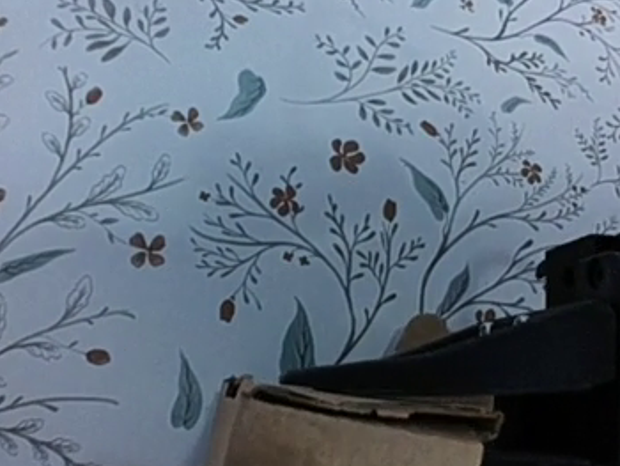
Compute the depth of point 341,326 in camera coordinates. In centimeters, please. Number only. 23.1
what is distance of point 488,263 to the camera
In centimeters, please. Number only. 26.6
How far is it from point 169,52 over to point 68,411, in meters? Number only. 0.145
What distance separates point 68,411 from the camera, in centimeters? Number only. 18.6
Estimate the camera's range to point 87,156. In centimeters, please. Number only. 21.3
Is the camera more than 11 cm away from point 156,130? Yes.
